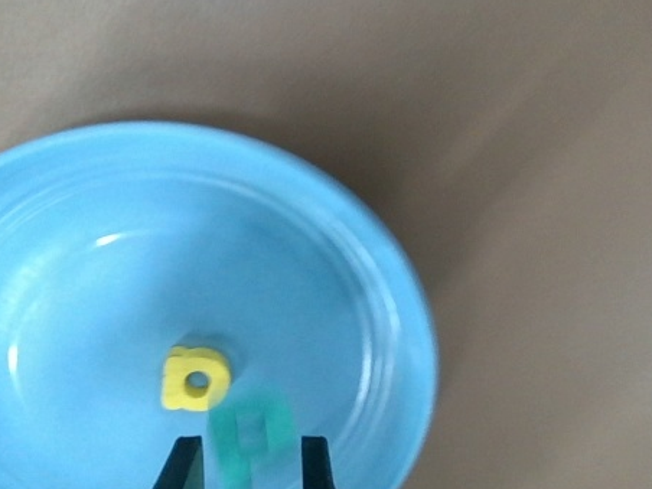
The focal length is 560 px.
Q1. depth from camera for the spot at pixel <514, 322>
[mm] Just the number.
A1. 234

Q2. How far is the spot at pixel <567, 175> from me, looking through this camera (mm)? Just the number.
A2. 217

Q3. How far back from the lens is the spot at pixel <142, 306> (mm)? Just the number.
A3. 197

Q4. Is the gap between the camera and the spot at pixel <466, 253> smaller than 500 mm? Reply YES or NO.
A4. YES

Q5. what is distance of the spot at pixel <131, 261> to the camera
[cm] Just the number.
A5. 19

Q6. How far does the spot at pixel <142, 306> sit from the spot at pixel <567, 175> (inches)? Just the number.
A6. 7

